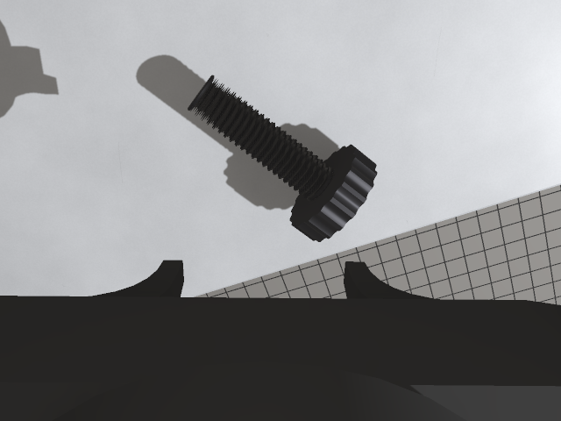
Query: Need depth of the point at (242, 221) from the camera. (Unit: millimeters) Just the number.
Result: 283
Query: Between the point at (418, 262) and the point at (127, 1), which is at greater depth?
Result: point at (418, 262)
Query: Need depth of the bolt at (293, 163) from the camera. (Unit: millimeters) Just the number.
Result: 237
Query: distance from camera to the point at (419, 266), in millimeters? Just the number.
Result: 1192
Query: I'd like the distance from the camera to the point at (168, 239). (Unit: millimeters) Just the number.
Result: 286
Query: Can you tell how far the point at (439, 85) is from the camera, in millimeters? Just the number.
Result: 256
